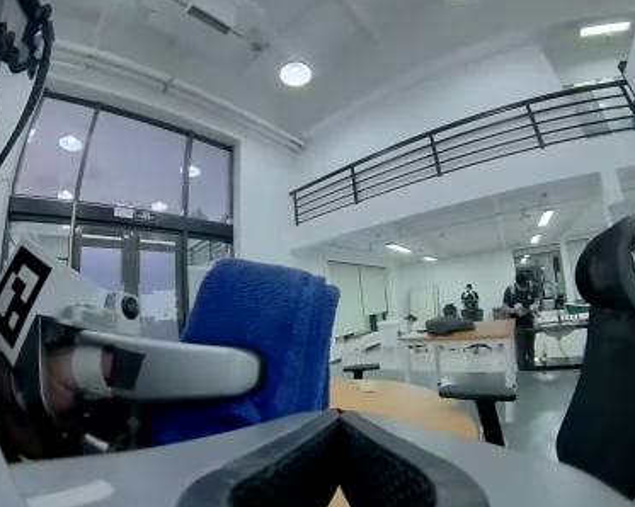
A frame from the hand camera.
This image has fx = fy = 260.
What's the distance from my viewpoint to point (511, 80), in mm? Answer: About 3021 mm.
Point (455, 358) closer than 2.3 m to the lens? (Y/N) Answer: N
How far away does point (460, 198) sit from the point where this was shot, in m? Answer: About 3.306 m from the camera.
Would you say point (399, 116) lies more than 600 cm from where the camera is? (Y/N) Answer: N
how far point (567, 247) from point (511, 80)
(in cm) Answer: Just about 540.5 cm.
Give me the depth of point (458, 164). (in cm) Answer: 349.5 cm from the camera.
